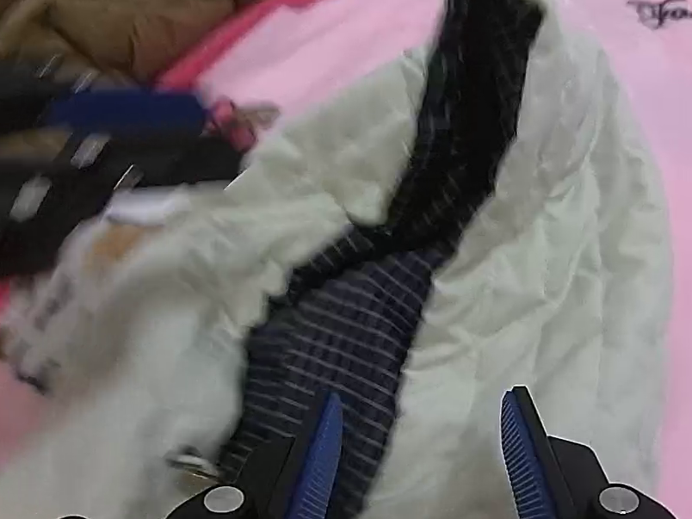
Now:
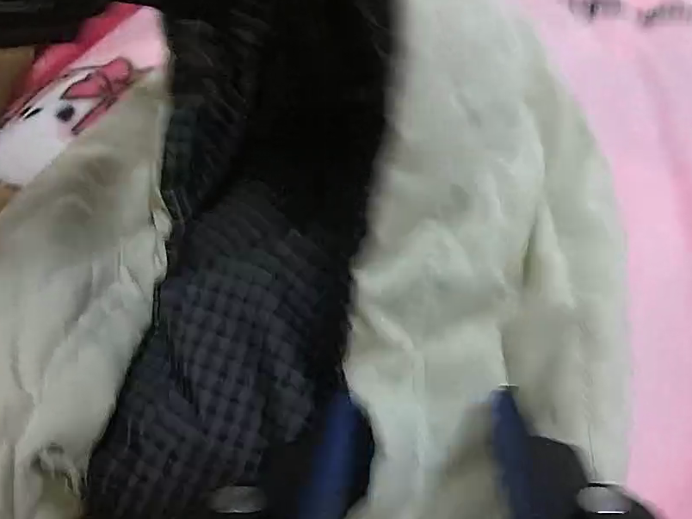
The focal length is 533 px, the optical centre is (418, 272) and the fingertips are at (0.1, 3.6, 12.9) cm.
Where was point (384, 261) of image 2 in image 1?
[459, 274]
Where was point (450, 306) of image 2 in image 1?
[502, 310]
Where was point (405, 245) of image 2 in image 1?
[477, 263]
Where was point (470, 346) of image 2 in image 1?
[515, 344]
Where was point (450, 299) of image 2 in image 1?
[502, 304]
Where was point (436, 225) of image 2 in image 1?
[500, 247]
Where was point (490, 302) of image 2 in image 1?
[532, 308]
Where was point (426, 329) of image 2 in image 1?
[483, 327]
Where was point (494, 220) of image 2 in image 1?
[538, 242]
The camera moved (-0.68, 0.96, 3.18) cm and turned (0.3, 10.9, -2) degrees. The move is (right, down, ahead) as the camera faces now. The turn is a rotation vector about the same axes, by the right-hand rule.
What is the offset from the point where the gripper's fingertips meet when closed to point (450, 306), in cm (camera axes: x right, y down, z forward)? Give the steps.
In image 1: (502, 310)
Lens distortion: too large to triangulate
Depth ~ 12.6 cm
Right of the camera = (x - centre x) * depth / focal length = (450 - 418) * 12.6 / 533 = 0.8 cm
Down from the camera = (y - centre y) * depth / focal length = (306 - 272) * 12.6 / 533 = 0.8 cm
From the fingertips = (right, down, depth) - fingertips = (0.8, 0.8, 12.6) - (0.1, 3.6, 12.9) = (0.7, -2.8, -0.3) cm
Between the fingers? no
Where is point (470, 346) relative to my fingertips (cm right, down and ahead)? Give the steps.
In image 1: (515, 344)
Lens distortion: too large to triangulate
Depth ~ 12.9 cm
Right of the camera = (x - centre x) * depth / focal length = (470 - 418) * 12.9 / 533 = 1.3 cm
Down from the camera = (y - centre y) * depth / focal length = (346 - 272) * 12.9 / 533 = 1.8 cm
From the fingertips = (right, down, depth) - fingertips = (1.3, 1.8, 12.9) - (0.1, 3.6, 12.9) = (1.2, -1.8, 0.0) cm
Between the fingers? maybe
